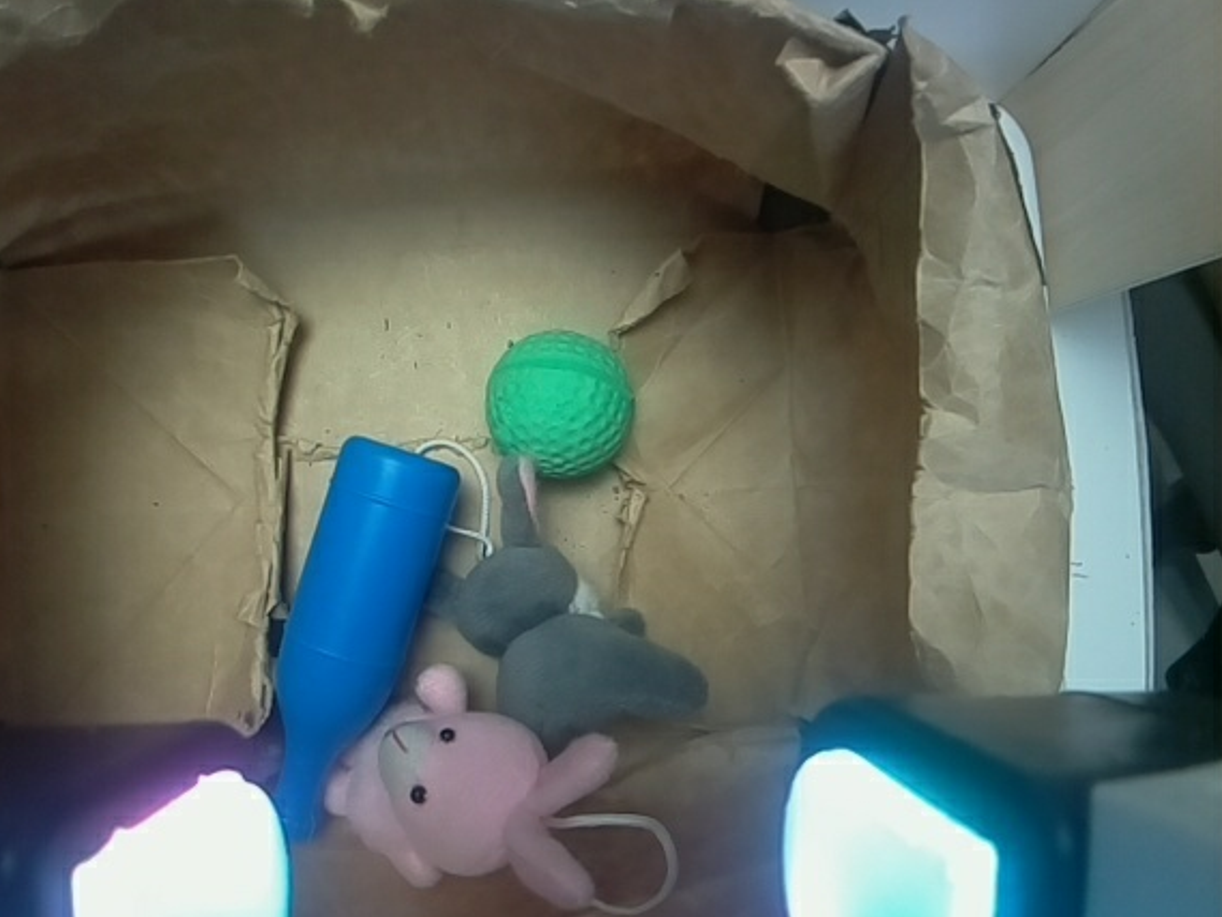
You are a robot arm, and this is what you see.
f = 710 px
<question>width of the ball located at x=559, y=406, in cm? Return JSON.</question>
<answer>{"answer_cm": 4.1}</answer>
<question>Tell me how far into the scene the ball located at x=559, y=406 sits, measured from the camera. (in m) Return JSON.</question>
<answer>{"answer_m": 0.190}</answer>
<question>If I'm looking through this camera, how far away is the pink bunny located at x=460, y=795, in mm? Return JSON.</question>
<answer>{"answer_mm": 166}</answer>
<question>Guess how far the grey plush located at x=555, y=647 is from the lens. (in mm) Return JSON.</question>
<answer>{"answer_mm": 180}</answer>
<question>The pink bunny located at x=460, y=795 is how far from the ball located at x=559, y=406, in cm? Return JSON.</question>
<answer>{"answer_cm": 10.1}</answer>
